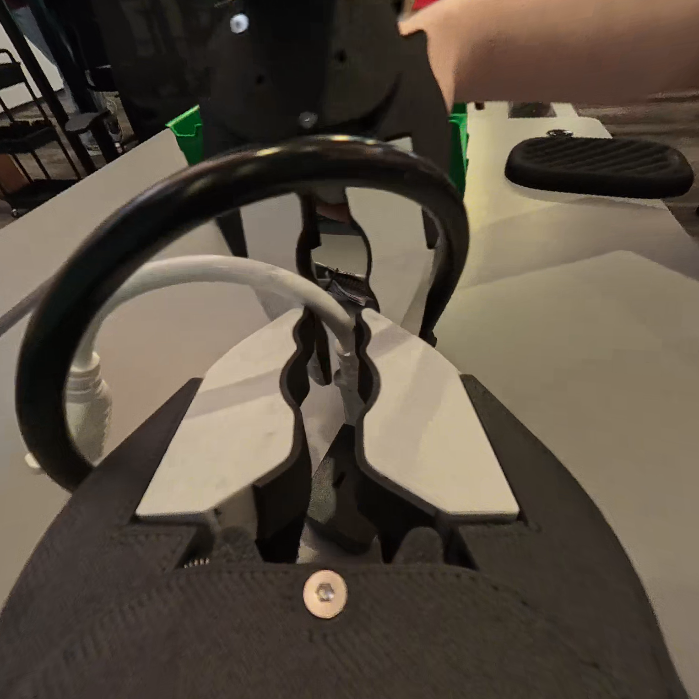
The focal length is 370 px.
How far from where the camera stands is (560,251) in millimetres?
342

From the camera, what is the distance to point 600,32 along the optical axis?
202mm

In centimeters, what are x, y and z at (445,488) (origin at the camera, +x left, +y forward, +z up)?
(-1.7, 6.9, -2.5)

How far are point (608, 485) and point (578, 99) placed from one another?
0.237 metres

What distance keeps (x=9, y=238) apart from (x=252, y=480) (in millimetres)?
556

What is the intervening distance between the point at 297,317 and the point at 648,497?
202mm

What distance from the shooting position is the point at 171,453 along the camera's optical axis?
2.90 inches

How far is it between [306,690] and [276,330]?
8.4 centimetres

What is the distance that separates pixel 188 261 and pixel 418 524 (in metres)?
0.089

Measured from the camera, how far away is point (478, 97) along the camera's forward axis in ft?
0.737

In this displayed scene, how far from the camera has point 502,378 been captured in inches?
9.80

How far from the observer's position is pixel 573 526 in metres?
0.064

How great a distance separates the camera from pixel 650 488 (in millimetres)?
197

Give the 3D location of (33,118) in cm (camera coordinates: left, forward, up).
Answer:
(335.4, 367.5, 244.4)

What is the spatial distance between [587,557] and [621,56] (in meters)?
0.280

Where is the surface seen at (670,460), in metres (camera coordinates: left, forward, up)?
(-0.171, 0.207, -0.059)

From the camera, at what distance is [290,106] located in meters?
0.131

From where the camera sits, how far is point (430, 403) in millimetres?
87
